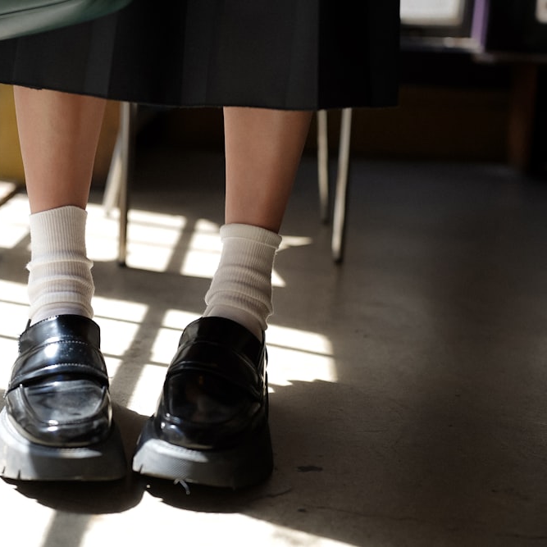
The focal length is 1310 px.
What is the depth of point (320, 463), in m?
1.205
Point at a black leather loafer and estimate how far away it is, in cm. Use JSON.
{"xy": [211, 411], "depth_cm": 116.0}
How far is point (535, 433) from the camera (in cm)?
127.9
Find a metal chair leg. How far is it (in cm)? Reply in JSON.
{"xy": [342, 187], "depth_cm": 186.2}
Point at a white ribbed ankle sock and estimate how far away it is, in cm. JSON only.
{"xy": [59, 265], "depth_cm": 125.7}
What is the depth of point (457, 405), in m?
1.337
